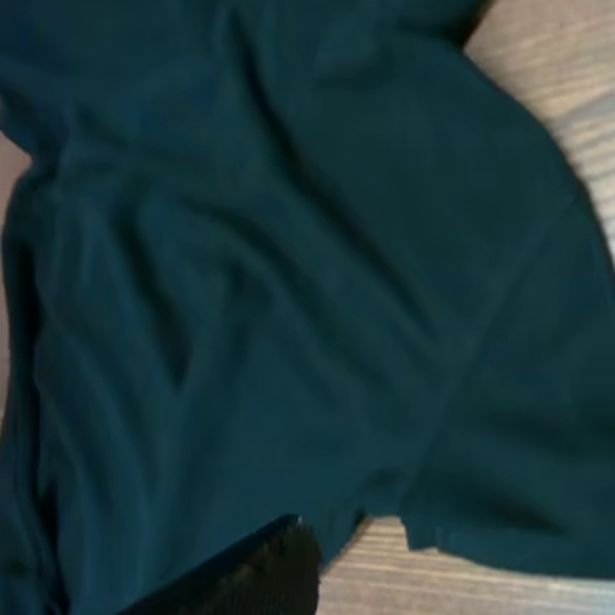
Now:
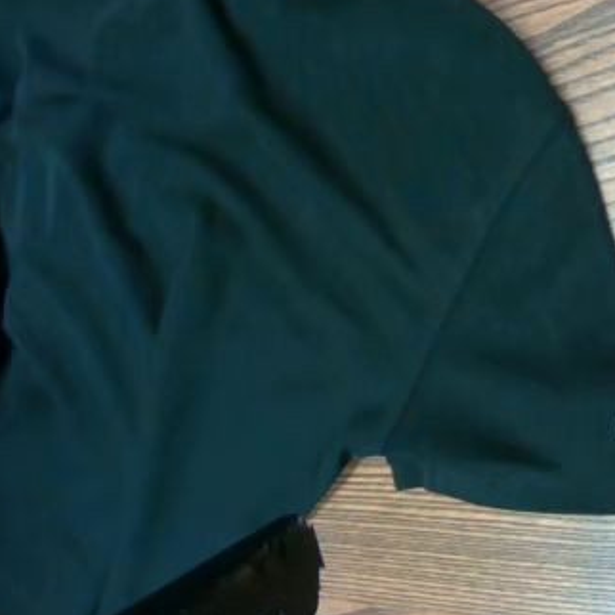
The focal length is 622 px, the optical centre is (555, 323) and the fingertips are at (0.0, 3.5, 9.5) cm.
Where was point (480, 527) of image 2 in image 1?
[491, 590]
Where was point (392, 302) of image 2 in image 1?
[410, 366]
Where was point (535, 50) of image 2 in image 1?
[553, 130]
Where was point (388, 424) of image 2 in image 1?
[403, 486]
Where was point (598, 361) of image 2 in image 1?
[610, 428]
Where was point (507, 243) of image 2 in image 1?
[523, 312]
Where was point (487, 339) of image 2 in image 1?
[502, 403]
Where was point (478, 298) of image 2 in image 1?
[494, 364]
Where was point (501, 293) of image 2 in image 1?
[516, 359]
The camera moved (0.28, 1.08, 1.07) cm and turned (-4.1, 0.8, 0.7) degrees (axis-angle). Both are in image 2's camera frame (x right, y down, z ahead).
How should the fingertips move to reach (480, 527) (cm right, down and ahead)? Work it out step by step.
Match in image 1: (491, 590)
Lens distortion: small, but the point shifts too little to triangulate reliably
Estimated depth ≈ 31.1 cm
Right of the camera = (x - centre x) × depth / focal length = (480 - 555) × 31.1 / 622 = -3.8 cm
Down from the camera = (y - centre y) × depth / focal length = (527 - 323) × 31.1 / 622 = 10.2 cm
Offset = (right, down, depth) - fingertips = (-3.8, 10.2, 31.1) - (0.0, 3.5, 9.5) = (-3.8, 6.7, 21.6) cm
Is that point where the fingertips would close? no
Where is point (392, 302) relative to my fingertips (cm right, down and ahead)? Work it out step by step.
Match in image 1: (410, 366)
Lens distortion: small
Corrected for the turn = (410, 366) rotated by (4.1, -0.8, -0.7) degrees = (401, 323)
Disparity in y = 323 - 302 = 21 px
Pixels from centre = 323 - 323 = 0 px
Depth = (focal length × move down - pixels from centre × move ahead) / disparity = (622 × 1.08 - 0 × 1.07) / 21 = (671.76 - 0) / 21 = 671.76 / 21 = 32.0 cm
Right of the camera = (x - centre x) × depth / focal length = (392 - 555) × 32.0 / 622 = -8.4 cm
Down from the camera = (y - centre y) × depth / focal length = (302 - 323) × 32.0 / 622 = -1.1 cm
Offset = (right, down, depth) - fingertips = (-8.4, -1.1, 32.0) - (0.0, 3.5, 9.5) = (-8.4, -4.6, 22.5) cm
Is that point where the fingertips would close? no
